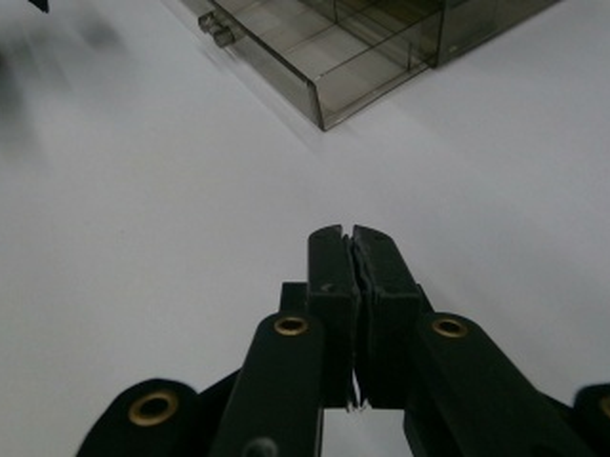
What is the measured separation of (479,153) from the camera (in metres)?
0.20

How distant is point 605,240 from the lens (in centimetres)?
16.5

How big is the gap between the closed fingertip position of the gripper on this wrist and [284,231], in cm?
8.1

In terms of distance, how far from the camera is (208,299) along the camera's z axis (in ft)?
0.58

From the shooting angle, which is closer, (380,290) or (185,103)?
(380,290)

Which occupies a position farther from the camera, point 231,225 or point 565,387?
point 231,225

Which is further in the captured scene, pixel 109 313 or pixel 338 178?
pixel 338 178

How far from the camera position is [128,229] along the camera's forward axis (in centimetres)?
20.7

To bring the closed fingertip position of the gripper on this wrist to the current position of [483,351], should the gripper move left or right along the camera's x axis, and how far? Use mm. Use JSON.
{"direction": "right", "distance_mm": 19}

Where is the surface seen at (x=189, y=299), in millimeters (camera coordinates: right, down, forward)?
(-50, 31, 179)

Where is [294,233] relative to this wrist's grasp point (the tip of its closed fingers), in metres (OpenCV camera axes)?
(-0.013, -0.004, 0.077)

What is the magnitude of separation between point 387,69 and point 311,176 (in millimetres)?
76

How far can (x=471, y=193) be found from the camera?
0.614 feet

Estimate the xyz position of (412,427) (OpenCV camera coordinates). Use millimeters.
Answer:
(19, 35, 73)

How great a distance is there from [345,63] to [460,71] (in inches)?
2.95

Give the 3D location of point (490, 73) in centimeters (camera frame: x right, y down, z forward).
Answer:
(10.4, -8.7, 23.1)

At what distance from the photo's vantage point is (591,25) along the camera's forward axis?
9.52 inches

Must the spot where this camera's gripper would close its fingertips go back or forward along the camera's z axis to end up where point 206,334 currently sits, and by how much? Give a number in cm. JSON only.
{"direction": "forward", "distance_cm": 5.6}

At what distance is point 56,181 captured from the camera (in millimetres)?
236

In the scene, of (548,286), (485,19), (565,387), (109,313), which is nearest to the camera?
(565,387)

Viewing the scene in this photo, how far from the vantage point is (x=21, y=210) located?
0.23m

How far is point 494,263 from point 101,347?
0.17 m

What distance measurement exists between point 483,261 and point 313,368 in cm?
12.9

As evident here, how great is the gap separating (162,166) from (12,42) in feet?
0.78

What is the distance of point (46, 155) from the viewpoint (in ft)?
0.82

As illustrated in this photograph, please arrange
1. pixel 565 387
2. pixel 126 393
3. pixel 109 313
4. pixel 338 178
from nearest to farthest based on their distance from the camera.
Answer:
pixel 126 393 → pixel 565 387 → pixel 109 313 → pixel 338 178

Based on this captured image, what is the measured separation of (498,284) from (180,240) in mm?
141
